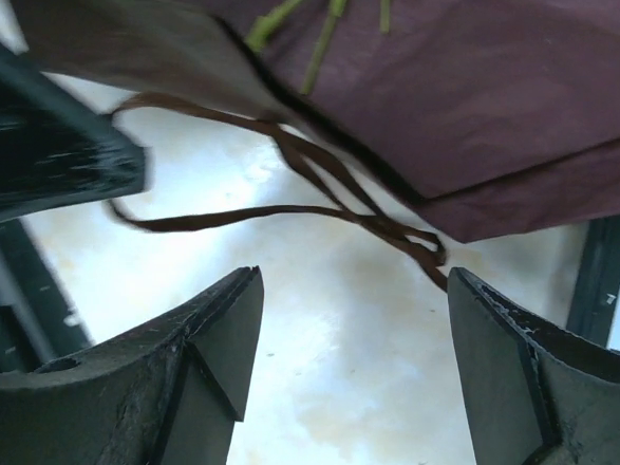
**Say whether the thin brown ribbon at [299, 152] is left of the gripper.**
yes

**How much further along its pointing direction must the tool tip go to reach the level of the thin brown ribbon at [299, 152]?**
8.4 cm

